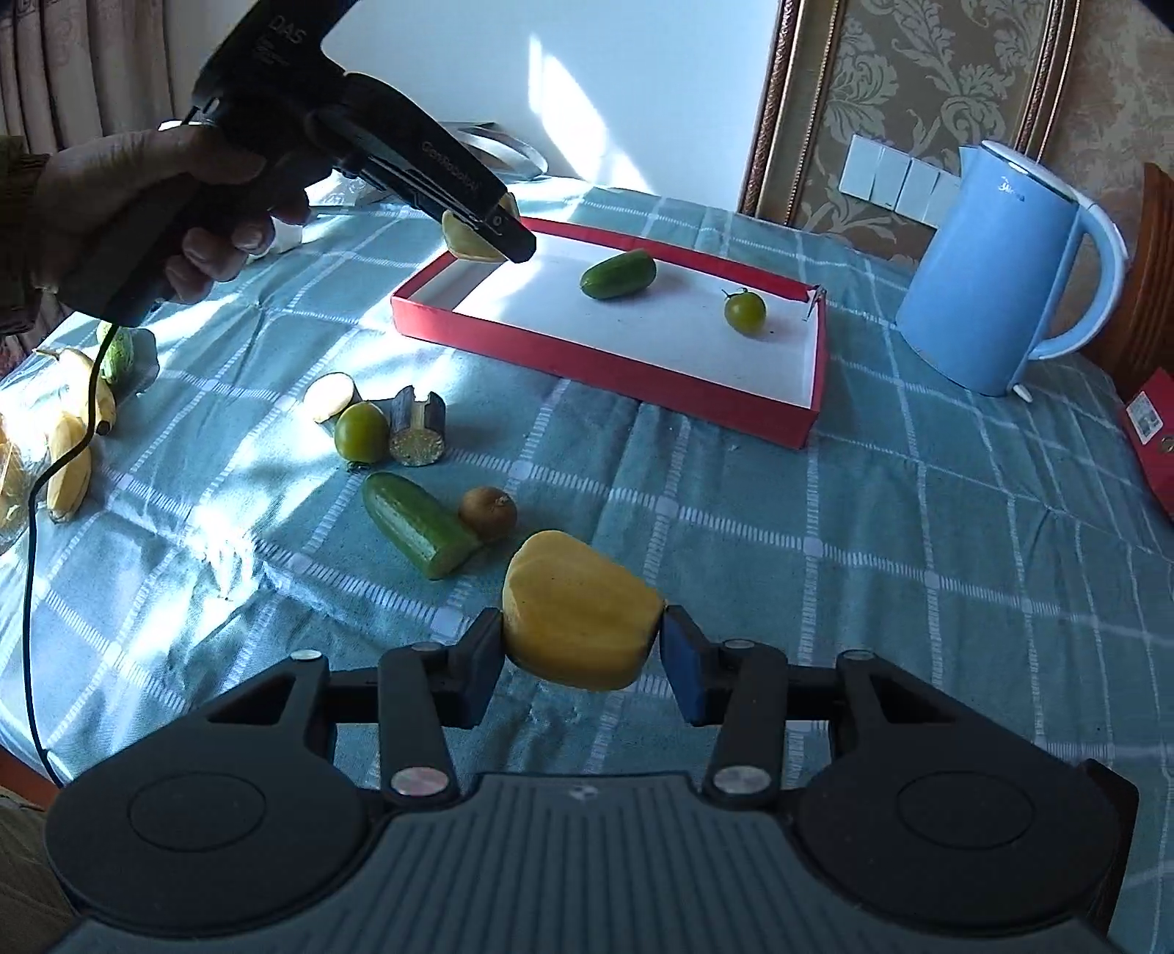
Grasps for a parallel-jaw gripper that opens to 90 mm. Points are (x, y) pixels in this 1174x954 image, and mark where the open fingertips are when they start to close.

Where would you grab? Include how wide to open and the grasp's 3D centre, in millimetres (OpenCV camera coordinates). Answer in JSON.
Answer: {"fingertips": [[695, 311], [787, 339]], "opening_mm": 80, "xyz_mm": [131, -135, 427]}

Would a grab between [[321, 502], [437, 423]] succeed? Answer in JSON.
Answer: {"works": false, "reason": "misses"}

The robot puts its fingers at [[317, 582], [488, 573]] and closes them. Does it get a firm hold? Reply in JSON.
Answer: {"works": false, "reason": "slips"}

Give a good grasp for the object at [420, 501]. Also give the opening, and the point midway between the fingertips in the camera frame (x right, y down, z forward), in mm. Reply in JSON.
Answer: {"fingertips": [[396, 572], [459, 492]], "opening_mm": 59, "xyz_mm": [-80, 22, 281]}

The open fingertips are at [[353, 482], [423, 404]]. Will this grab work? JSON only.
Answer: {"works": true}

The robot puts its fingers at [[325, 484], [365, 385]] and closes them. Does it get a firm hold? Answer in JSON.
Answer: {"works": true}

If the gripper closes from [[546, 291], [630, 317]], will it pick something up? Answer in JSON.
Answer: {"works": false, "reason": "slips"}

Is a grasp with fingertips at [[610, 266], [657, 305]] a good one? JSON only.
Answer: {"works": true}

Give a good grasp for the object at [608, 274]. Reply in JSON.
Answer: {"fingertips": [[569, 285], [659, 285]]}

